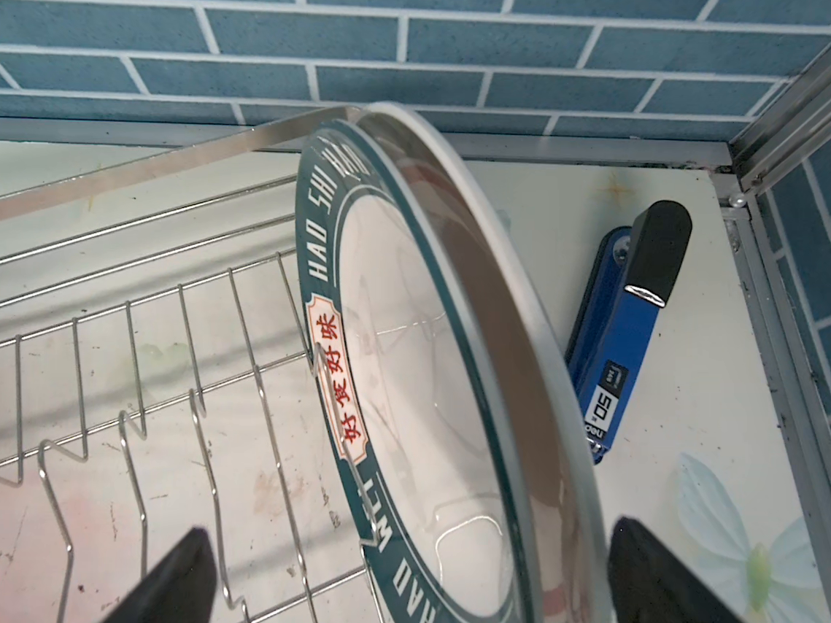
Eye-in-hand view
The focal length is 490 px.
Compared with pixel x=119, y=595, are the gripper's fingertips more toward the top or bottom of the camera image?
top
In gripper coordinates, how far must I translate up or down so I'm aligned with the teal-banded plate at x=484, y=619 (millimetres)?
down: 80 mm
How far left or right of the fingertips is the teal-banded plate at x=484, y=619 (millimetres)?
right: 27 mm
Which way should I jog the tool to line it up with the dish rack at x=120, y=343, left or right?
left
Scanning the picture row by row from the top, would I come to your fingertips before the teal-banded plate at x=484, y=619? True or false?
true
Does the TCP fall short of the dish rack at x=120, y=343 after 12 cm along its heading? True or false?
true
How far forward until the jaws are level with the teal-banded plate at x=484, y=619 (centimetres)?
3.3 cm
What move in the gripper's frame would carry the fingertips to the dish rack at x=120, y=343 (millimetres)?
left: 175 mm / down: 89 mm / forward: 194 mm
